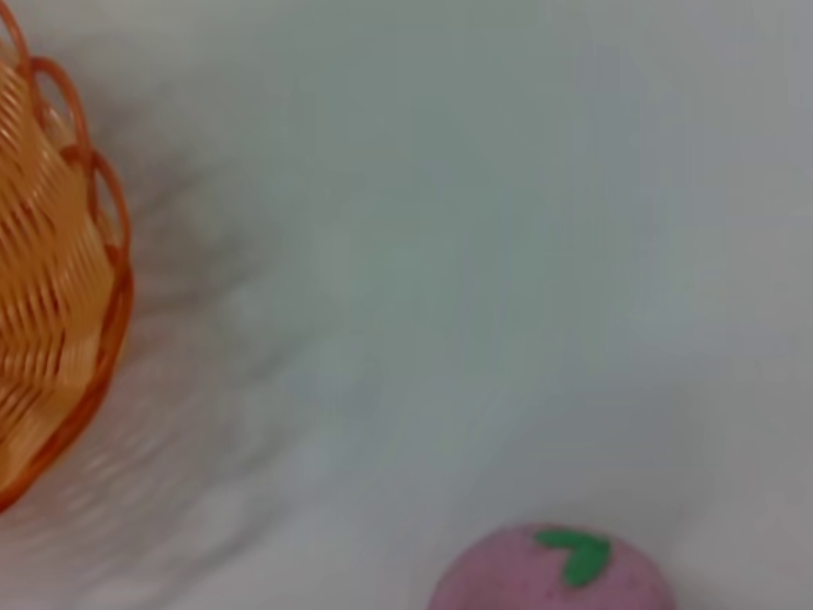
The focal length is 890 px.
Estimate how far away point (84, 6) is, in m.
0.284
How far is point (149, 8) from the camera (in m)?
0.282
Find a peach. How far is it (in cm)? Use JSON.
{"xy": [555, 579], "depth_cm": 20.0}
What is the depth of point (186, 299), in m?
0.244
